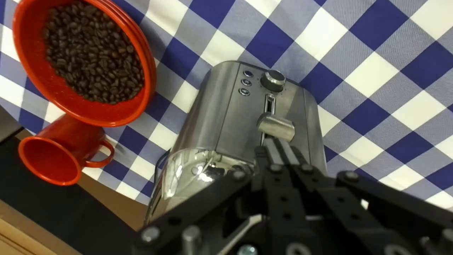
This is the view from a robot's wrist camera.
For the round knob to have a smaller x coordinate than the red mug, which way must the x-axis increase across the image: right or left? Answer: left
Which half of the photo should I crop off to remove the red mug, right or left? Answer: left
